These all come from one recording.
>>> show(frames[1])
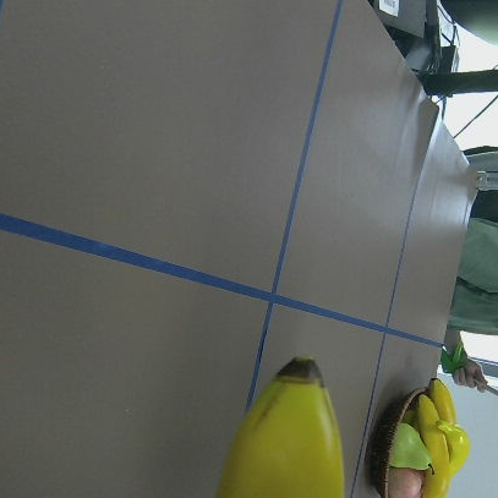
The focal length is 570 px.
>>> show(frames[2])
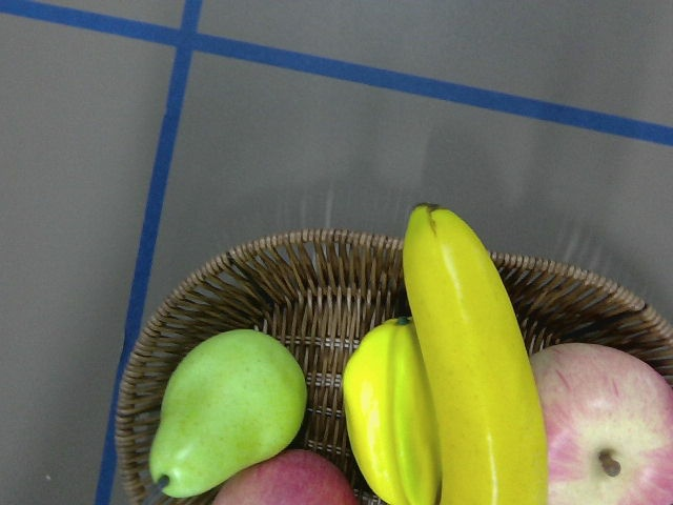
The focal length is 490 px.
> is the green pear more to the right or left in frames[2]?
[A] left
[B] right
A
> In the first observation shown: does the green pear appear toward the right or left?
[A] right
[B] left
A
